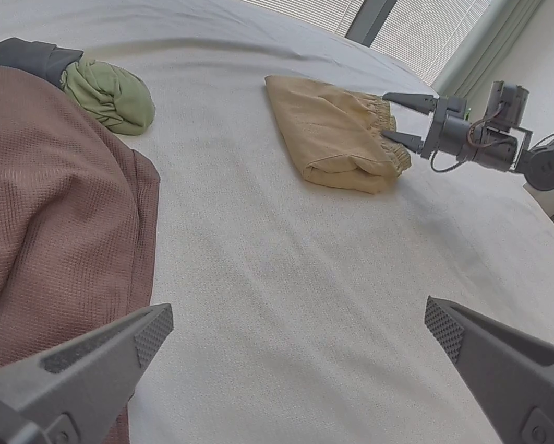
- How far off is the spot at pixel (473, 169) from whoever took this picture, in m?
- 0.669 metres or so.
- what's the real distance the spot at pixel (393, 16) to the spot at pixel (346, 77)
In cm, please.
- Approximately 94.5 centimetres.
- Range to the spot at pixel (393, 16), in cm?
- Maybe 113.5 centimetres.
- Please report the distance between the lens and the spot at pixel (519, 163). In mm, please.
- The depth is 290 millimetres.
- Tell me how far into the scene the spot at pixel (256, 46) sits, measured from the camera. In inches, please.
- Maybe 22.0 inches.
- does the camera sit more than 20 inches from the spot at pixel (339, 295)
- No
